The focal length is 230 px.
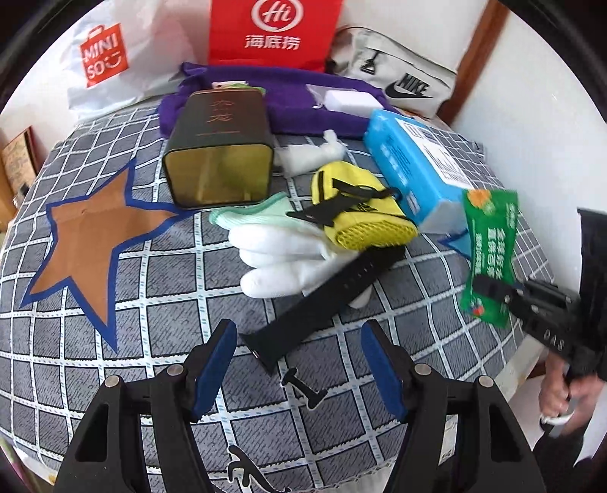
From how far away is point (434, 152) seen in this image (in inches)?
8.05

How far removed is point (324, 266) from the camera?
0.143 metres

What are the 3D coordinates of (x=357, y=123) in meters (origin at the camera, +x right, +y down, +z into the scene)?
(0.074, -0.179, 0.252)

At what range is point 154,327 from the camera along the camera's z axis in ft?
0.412

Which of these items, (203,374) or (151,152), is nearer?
(203,374)

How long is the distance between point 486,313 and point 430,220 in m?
0.109

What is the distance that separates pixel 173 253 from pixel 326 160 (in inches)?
6.66

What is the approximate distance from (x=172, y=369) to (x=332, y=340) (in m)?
0.105

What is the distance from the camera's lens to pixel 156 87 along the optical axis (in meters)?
0.241

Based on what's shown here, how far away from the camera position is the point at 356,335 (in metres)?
0.153

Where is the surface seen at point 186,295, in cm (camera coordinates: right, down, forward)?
(-7.4, 2.1, 14.0)

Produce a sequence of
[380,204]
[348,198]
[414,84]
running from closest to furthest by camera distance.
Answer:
1. [348,198]
2. [380,204]
3. [414,84]

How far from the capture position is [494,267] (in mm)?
149

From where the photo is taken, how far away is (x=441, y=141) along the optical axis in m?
0.386

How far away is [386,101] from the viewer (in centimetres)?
33.0

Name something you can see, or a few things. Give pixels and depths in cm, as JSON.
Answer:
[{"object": "dark tin", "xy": [224, 151], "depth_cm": 13.7}, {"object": "black strap", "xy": [326, 299], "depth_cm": 14.4}, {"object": "purple towel", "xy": [296, 102], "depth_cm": 30.0}, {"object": "mint cloth", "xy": [258, 216], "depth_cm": 14.7}, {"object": "blue tissue pack", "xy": [413, 162], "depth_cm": 19.3}, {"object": "yellow pouch", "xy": [360, 212], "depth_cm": 14.6}]

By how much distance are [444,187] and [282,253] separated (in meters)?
0.161

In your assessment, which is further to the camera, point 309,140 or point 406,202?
point 309,140
